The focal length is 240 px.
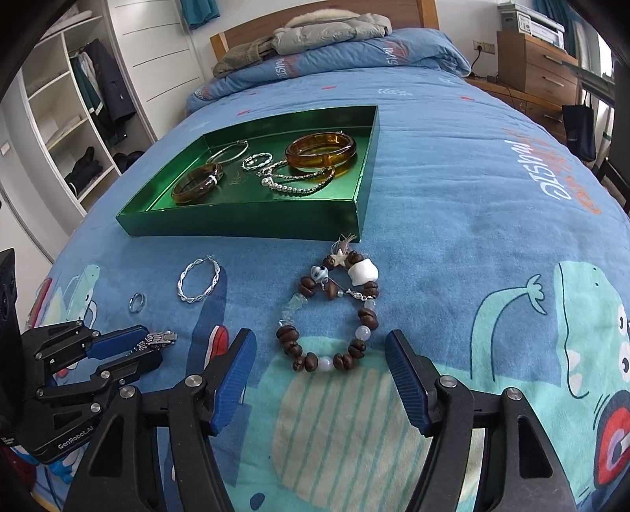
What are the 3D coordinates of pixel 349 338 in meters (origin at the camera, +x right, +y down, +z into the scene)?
(0.015, 0.037, 0.123)

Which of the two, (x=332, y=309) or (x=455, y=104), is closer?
(x=332, y=309)

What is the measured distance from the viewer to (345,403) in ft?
0.343

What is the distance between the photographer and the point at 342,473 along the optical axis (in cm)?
8.4

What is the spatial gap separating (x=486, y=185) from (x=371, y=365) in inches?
7.37

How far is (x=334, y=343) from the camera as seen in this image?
0.123 m

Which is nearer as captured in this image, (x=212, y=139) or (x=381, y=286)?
(x=381, y=286)

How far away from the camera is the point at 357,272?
137 millimetres

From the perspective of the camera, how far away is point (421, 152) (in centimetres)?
22.6

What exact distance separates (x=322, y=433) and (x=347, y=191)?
0.582 feet

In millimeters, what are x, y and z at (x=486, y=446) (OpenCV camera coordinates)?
(57, 61, 51)

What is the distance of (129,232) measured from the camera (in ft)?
0.798

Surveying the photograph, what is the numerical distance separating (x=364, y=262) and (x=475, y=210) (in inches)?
4.24

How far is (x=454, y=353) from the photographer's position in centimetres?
10.4

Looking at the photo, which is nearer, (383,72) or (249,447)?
(249,447)

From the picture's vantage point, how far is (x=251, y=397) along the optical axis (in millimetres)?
115

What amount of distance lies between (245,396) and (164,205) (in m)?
0.277

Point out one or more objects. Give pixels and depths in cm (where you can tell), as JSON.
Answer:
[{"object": "green tray", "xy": [244, 225], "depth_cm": 17.6}, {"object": "amber bangle", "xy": [321, 151]}, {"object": "open wardrobe", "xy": [79, 118]}, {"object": "twisted silver bangle", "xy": [199, 281]}, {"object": "small silver ring", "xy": [137, 302]}]
